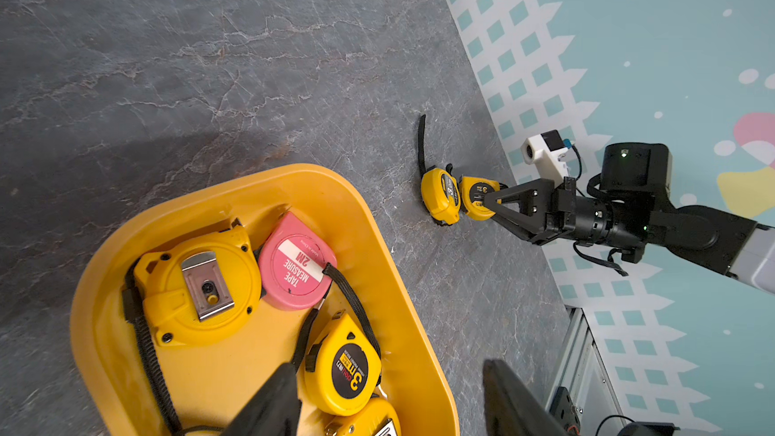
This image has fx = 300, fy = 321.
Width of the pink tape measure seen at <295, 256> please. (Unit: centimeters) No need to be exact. 6
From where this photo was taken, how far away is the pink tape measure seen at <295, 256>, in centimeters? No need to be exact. 22
